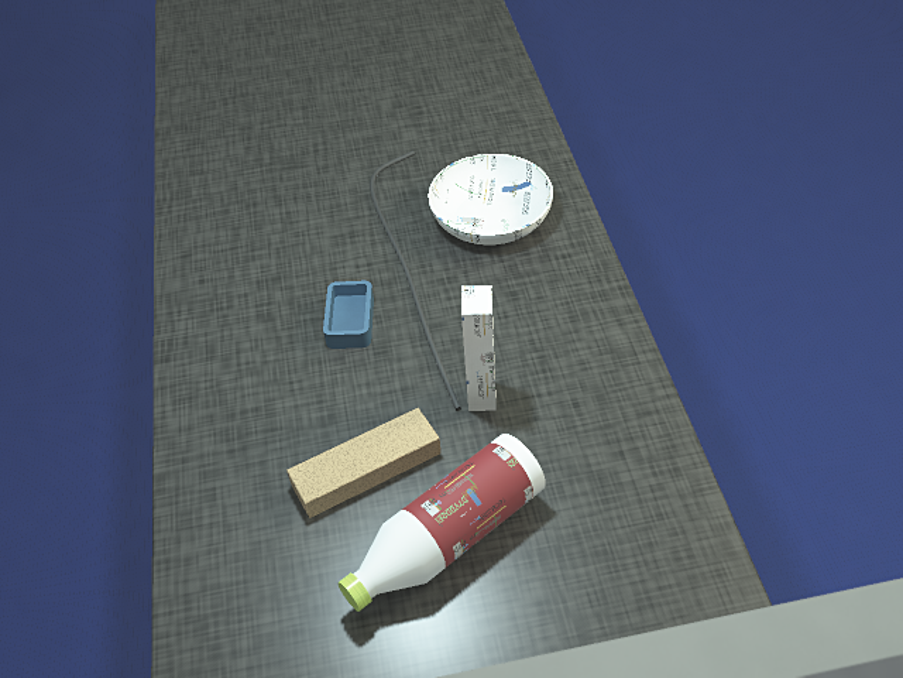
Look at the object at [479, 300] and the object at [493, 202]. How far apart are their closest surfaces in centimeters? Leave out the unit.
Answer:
18.1
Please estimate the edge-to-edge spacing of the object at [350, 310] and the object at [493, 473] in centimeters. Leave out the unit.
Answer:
20.6
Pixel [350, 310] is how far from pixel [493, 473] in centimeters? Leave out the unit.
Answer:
30.7
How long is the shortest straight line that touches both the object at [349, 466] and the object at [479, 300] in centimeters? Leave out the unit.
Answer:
4.9
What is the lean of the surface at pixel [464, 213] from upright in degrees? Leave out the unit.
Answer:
90
